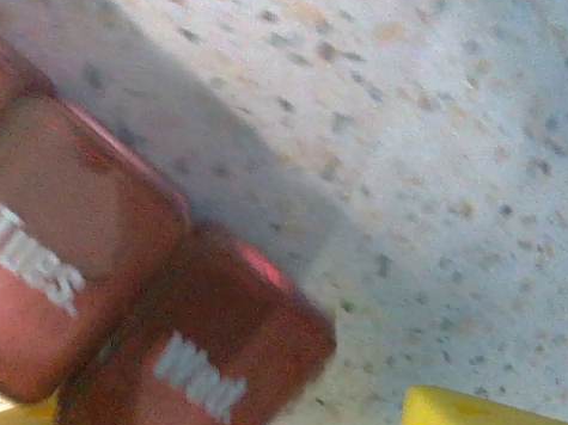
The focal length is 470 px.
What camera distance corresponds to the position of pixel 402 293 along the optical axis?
0.315 feet

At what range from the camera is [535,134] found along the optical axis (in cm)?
9.4

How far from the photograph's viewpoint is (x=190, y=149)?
0.084 meters

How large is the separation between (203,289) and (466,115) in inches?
2.36

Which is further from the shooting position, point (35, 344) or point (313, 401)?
point (313, 401)

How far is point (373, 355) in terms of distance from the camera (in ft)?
0.320

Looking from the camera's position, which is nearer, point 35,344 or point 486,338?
point 35,344

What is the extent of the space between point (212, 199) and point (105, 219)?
27 millimetres

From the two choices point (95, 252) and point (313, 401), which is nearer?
point (95, 252)

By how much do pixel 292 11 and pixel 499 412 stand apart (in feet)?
0.248

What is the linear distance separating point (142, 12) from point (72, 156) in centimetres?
3.3

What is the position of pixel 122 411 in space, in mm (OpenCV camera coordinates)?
(-24, 30, 67)

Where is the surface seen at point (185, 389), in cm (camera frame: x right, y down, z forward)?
(-1.5, 2.6, 6.7)

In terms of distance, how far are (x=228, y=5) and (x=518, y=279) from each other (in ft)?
0.257

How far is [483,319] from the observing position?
100 millimetres

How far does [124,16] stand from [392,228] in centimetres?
6.2

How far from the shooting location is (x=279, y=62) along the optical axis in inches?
3.30

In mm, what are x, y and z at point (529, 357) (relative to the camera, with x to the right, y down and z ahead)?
(53, 32, 104)

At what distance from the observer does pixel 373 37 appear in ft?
0.281

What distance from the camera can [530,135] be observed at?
3.70 inches

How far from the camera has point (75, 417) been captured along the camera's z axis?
66mm
